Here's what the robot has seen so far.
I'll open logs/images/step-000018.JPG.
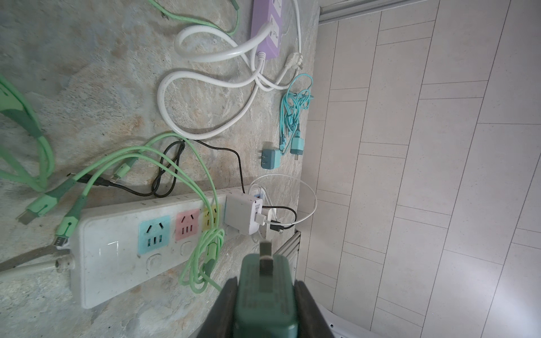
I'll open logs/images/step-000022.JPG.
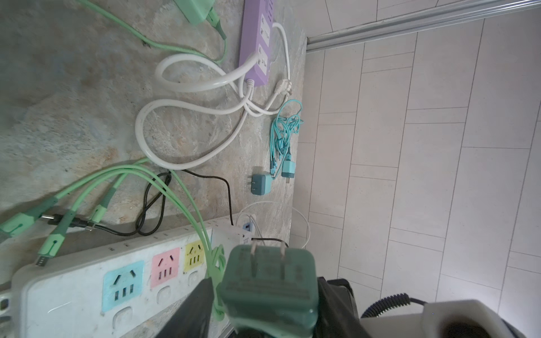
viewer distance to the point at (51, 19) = 0.141 meters
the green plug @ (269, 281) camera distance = 0.080 meters
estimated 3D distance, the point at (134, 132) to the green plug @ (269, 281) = 0.200 meters
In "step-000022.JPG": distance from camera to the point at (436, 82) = 0.524 meters
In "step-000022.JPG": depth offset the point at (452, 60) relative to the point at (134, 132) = 0.309 meters
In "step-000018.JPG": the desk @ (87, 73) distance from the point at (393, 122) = 0.703 meters
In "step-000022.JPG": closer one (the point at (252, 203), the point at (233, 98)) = the point at (233, 98)
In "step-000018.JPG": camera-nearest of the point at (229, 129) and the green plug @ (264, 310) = the green plug @ (264, 310)
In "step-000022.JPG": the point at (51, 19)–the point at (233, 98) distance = 0.219 meters
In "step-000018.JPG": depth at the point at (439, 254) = 0.560 meters
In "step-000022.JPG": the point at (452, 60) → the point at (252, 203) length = 0.642 meters
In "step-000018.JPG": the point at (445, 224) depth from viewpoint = 0.546 meters
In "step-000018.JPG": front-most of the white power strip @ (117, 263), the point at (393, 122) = the white power strip @ (117, 263)
